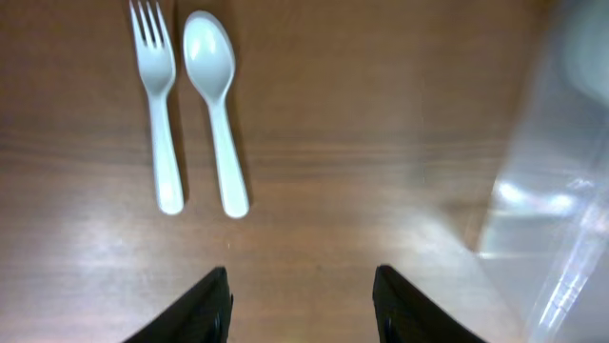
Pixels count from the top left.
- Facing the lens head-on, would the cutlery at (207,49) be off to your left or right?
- Right.
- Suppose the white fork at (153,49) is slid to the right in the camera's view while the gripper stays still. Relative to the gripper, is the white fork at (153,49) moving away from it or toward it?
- Toward it.
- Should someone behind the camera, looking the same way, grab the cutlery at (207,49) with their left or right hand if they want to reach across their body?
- Right.
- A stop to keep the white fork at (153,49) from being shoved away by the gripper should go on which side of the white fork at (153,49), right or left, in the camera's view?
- Left.
